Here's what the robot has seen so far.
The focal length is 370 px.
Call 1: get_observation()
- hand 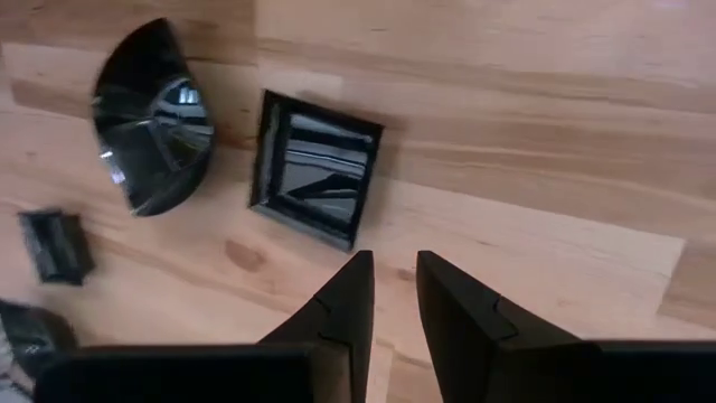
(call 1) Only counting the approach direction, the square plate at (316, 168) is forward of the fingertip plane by 2.9 inches.
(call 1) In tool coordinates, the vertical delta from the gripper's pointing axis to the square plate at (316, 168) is 0.4 inches up.
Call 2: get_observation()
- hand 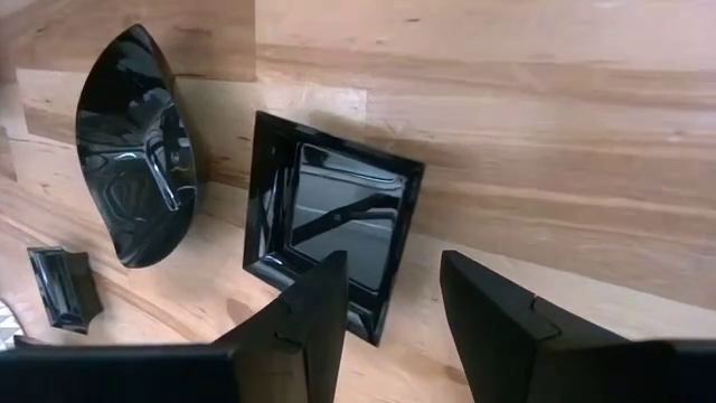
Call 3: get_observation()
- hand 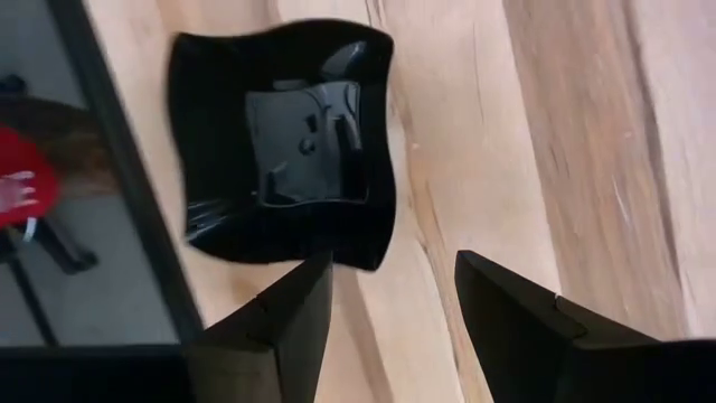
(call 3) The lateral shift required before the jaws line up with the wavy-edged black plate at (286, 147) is 1.6 inches to the left.
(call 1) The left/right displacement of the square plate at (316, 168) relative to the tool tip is 1.3 inches to the left.
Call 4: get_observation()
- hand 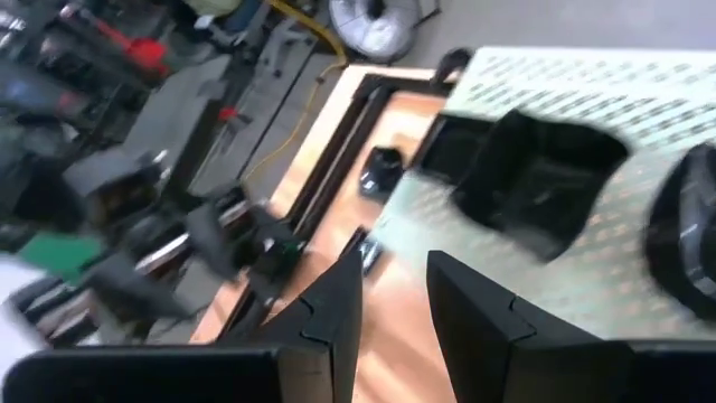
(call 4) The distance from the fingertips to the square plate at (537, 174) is 7.3 inches.
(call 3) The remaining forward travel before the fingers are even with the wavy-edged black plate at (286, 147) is 1.7 inches.
